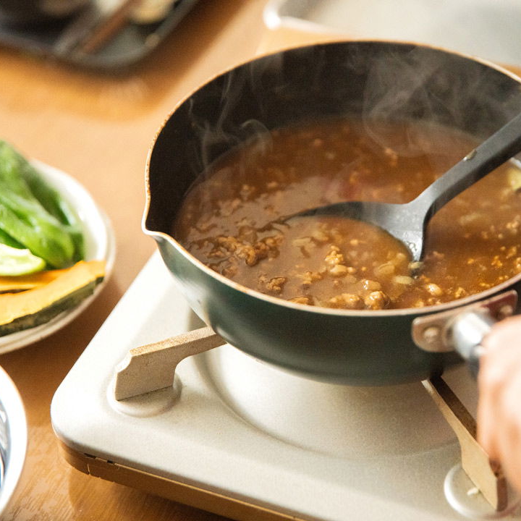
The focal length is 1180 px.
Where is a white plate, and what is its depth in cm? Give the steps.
Location: (92, 252)
Edges: (18, 348), (90, 194)
Size in the image = sqrt((90 - 18)^2 + (348 - 194)^2) = 170 px
Physical size: about 8.9 cm
Depth = focal length * physical size / size in the image = 1180 * 8.9 / 170 = 61.8 cm
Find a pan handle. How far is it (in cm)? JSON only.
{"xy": [470, 348], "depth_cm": 43.9}
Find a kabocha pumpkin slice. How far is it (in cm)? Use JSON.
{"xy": [6, 281], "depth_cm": 58.0}
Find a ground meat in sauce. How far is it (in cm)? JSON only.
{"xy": [348, 244], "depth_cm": 55.6}
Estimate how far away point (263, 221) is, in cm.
57.4
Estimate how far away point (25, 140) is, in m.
0.711
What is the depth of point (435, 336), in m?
0.458
